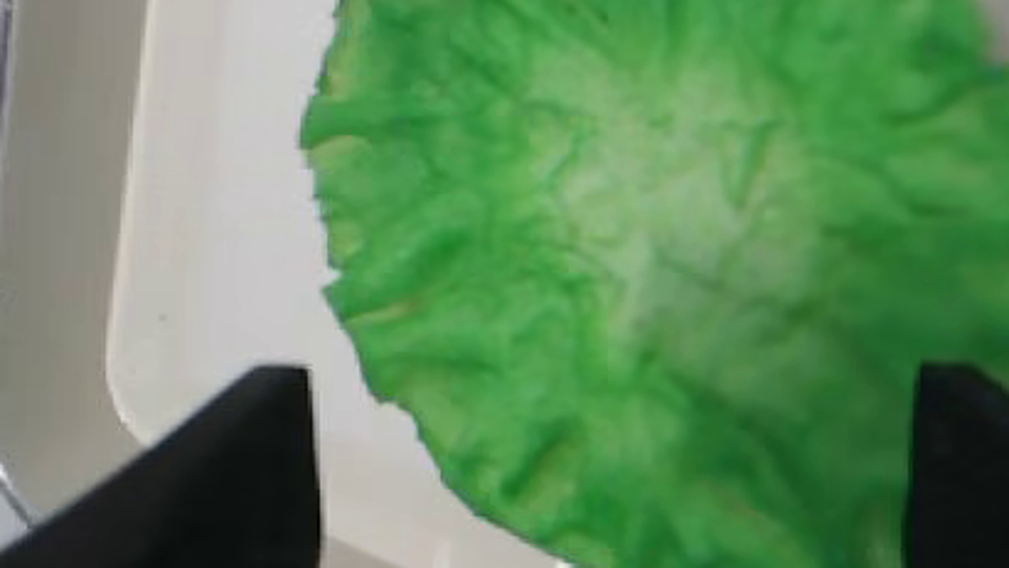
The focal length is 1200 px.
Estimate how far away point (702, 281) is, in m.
0.17
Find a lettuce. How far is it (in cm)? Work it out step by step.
Pixel: (682, 161)
Opposite edges: (374, 390), (988, 51)
Size in the image = sqrt((988 - 374)^2 + (390 - 51)^2) = 701 px
True size: about 10.8 cm
Distance = focal length * true size / size in the image = 1200 * 10.8 / 701 = 18.5 cm
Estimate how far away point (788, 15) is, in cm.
16.4
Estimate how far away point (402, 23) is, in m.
0.19
